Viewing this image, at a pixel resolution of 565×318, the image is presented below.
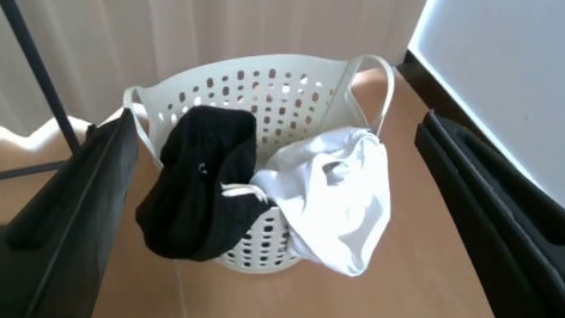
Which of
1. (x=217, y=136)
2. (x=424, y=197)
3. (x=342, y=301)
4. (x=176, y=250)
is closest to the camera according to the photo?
(x=176, y=250)

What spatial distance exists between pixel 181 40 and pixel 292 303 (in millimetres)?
695

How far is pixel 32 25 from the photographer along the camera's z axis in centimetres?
82.9

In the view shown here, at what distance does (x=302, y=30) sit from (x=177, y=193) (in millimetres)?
734

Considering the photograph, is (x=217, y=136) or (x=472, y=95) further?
(x=472, y=95)

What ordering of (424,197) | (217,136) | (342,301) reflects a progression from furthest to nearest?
(424,197)
(342,301)
(217,136)

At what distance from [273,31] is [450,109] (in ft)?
1.878

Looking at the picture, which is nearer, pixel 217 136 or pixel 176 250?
pixel 176 250

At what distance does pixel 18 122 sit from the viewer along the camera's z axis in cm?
98.3

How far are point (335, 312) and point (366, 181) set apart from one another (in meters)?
0.356

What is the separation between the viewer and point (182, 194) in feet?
1.700

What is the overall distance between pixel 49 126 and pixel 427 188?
1058 mm

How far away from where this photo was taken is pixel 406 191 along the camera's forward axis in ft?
3.413

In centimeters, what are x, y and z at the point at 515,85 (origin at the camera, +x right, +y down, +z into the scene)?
(55.6, -17.8, 97.1)

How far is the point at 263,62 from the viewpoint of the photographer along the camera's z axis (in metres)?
0.827

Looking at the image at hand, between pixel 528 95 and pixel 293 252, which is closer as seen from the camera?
pixel 293 252

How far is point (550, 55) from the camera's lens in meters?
0.872

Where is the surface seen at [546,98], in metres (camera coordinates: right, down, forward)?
(0.582, -0.135, 0.901)

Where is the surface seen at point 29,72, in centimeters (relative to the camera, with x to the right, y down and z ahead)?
(-64.1, -22.0, 92.9)

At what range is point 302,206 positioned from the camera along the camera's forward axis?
0.568 meters

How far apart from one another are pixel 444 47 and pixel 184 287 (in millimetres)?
971

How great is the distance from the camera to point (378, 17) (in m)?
1.158

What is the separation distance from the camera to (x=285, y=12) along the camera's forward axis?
103.1 cm
